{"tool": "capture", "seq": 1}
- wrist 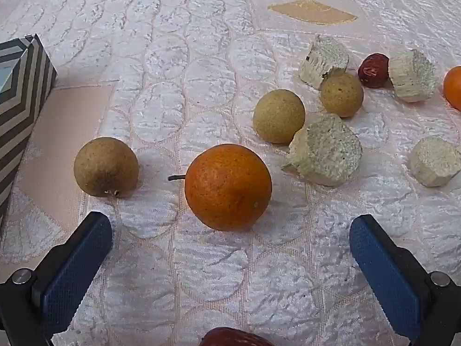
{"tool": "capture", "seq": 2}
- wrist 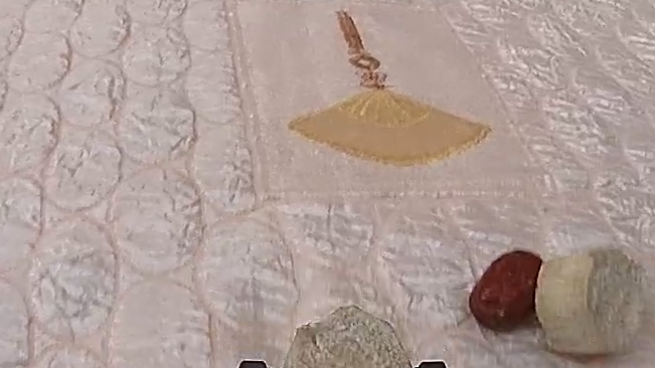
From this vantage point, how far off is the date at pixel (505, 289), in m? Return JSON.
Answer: {"estimate_m": 0.172}
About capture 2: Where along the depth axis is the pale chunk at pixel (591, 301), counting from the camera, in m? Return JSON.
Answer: {"estimate_m": 0.158}
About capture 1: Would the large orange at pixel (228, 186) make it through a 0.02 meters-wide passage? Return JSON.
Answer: {"estimate": false}
